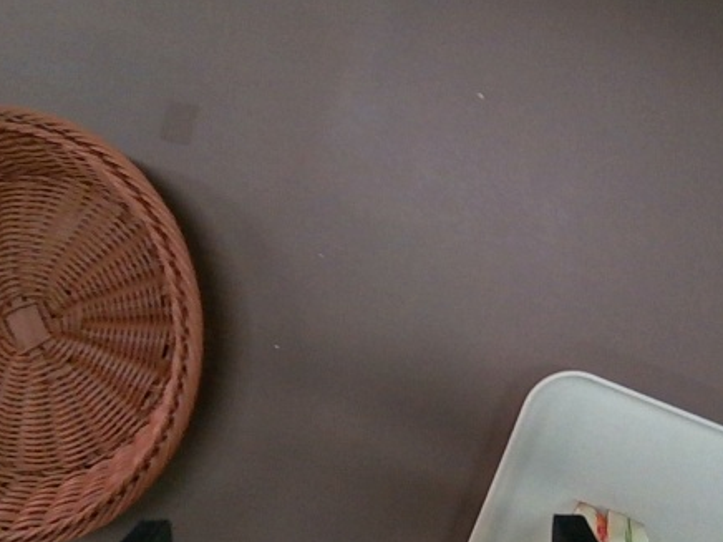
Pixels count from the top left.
the surface at (594, 130) depth estimate = 42cm
which farther the basket at (30, 324) or the surface at (630, 516) = the basket at (30, 324)
the surface at (35, 10) camera range = 50cm
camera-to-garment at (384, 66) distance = not in frame
